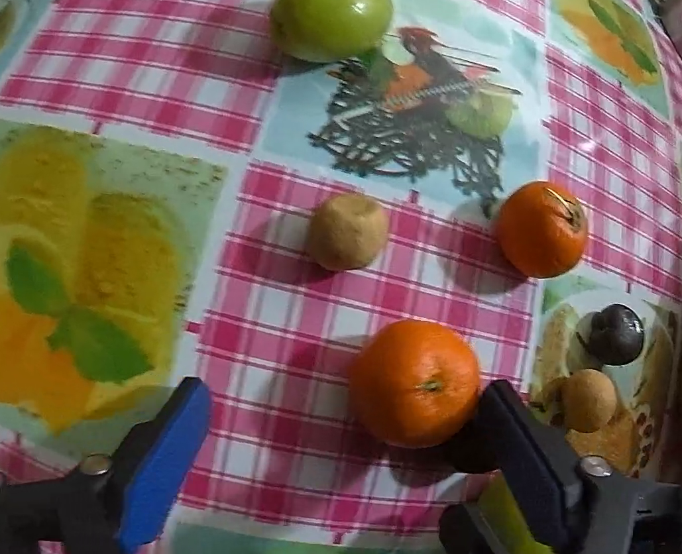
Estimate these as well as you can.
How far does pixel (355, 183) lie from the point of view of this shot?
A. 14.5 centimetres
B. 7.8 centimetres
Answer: A.
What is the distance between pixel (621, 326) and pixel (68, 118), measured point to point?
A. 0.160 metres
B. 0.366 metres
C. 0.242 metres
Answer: C.
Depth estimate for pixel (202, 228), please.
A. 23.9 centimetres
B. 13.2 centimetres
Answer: B.
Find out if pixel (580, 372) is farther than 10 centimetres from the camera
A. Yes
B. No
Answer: A.
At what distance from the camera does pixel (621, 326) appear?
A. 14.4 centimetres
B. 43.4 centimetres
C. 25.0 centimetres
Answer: A.
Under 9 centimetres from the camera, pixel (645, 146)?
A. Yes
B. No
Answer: B.
